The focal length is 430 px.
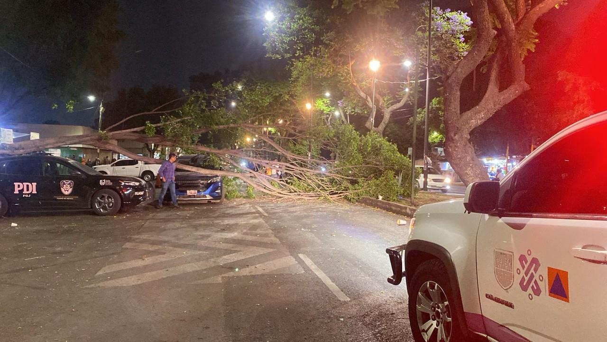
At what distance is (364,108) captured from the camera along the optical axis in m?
30.4

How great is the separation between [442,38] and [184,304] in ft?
68.0

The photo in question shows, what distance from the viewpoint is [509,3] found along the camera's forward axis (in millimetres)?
13758

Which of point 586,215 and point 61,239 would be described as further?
point 61,239

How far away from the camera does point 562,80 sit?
53.3 ft

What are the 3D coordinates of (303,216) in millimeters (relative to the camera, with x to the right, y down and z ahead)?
(7, 1312, 12281)

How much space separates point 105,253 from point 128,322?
11.2 feet

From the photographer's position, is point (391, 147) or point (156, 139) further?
point (391, 147)

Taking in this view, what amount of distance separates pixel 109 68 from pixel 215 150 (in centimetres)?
748

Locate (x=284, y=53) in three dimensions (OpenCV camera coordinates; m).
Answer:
(-1.09, -6.68, 24.39)

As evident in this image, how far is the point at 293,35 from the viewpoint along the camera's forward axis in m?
22.9

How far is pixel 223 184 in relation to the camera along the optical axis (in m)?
15.3

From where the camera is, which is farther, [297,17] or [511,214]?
[297,17]

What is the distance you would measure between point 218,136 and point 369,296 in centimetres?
1325

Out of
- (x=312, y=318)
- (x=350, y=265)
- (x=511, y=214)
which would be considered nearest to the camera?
(x=511, y=214)

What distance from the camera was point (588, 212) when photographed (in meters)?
2.50

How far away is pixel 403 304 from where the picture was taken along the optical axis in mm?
5039

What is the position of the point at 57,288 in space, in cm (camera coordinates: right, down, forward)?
(-318, 151, 553)

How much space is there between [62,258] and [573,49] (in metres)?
18.0

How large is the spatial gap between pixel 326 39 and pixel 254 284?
695 inches

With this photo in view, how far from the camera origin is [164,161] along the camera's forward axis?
13.5 meters

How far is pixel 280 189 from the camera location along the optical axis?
1555 cm

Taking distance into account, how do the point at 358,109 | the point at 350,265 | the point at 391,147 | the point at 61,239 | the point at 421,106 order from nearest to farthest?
the point at 350,265 → the point at 61,239 → the point at 391,147 → the point at 358,109 → the point at 421,106
